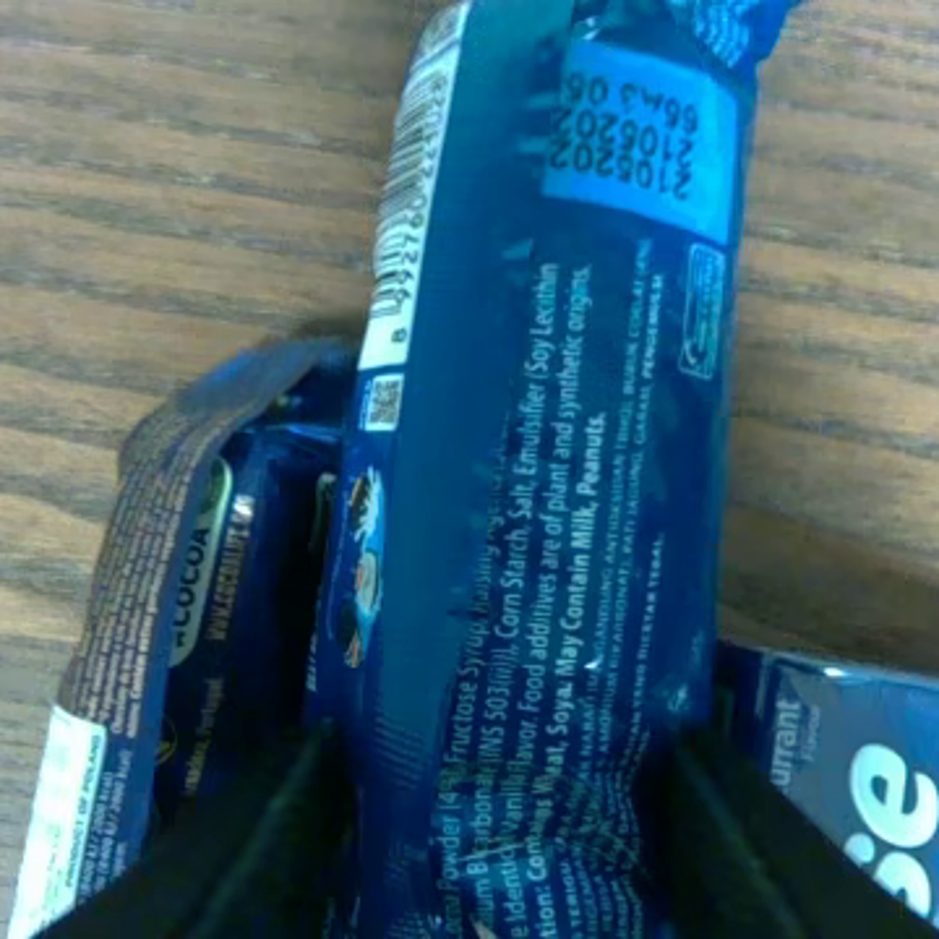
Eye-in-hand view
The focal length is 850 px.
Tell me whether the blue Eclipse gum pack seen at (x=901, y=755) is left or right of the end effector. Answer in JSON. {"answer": "right"}
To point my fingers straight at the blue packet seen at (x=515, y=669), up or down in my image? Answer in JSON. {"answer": "up"}
